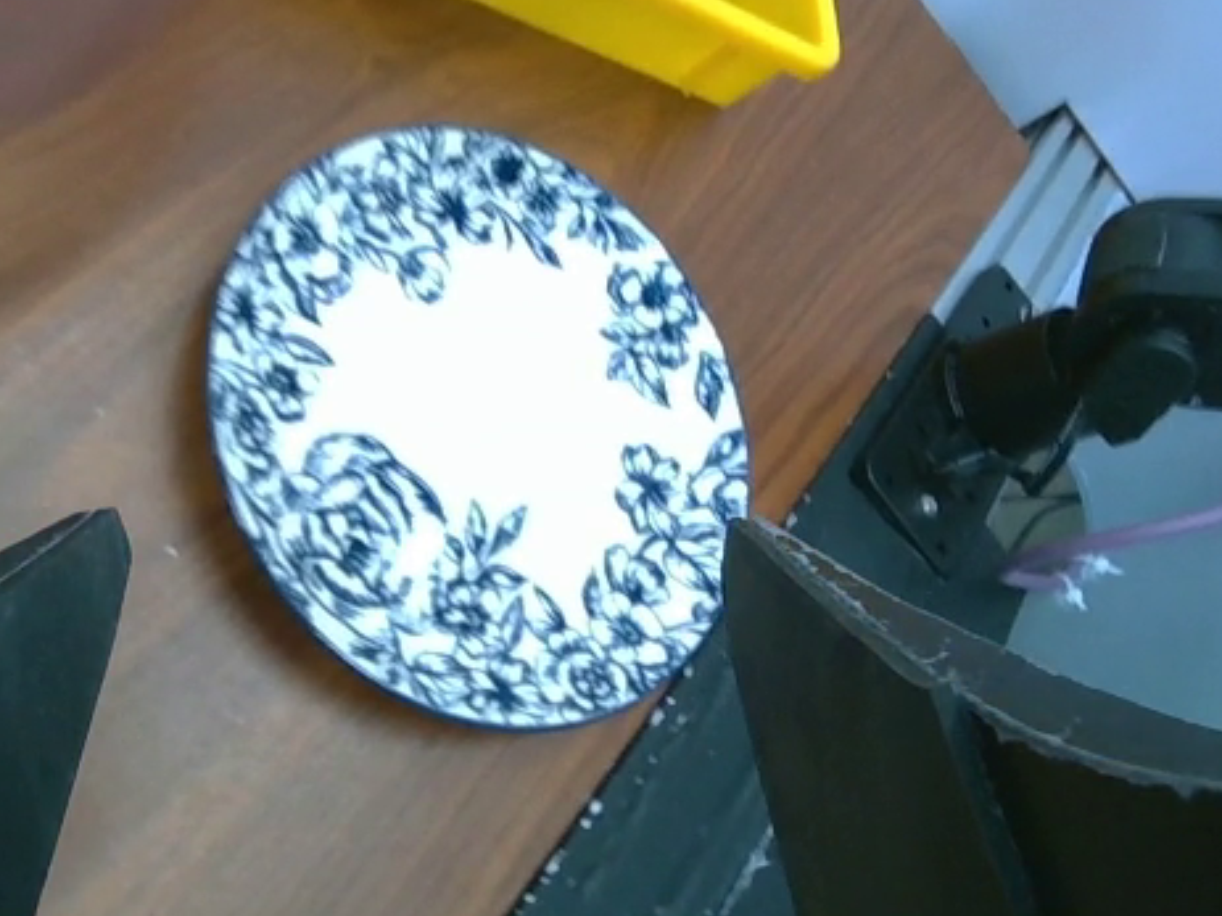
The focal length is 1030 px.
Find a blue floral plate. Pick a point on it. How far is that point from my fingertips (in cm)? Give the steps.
Where the fingertips would meet: at (419, 538), depth: about 14.8 cm
Blue floral plate: at (479, 436), depth: about 36.7 cm
Ahead = object depth - fingertip depth = 36.7 - 14.8 = 21.9 cm
Right of the fingertips: about 0.9 cm
Down from the fingertips: about 0.0 cm
Total distance = sqrt(ahead^2 + right^2 + down^2) = sqrt(21.9^2 + 0.9^2 + 0.0^2) = 21.9 cm
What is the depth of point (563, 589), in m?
0.363
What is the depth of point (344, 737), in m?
0.316
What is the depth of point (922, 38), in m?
0.645
